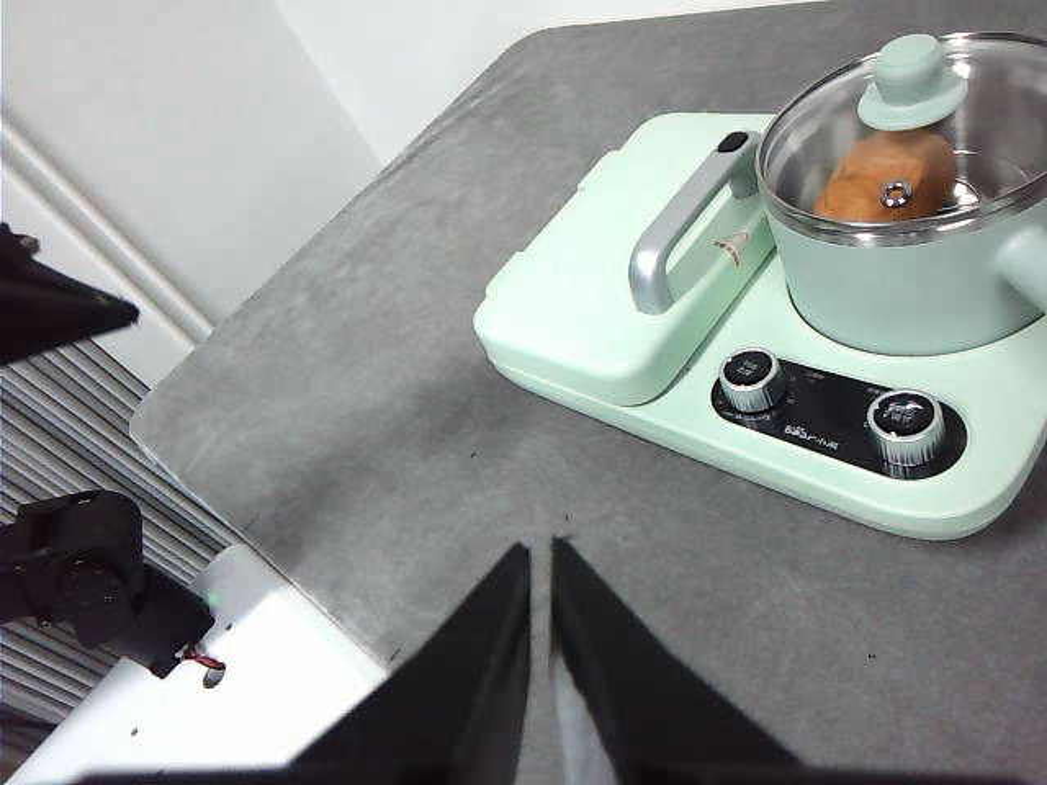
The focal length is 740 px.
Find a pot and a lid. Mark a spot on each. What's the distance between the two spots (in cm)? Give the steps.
Pot: at (943, 282), depth ≈ 35.0 cm
Lid: at (972, 89), depth ≈ 38.0 cm
Gap across the image ≈ 10.8 cm
Depth gap = 38.0 − 35.0 = 3.0 cm
Distance = √(gap across the image² + depth gap²) = √(10.8² + 3.0²) = 11.2 cm
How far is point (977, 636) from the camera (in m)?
0.35
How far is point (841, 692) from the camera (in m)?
0.36
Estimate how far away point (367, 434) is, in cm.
64.0
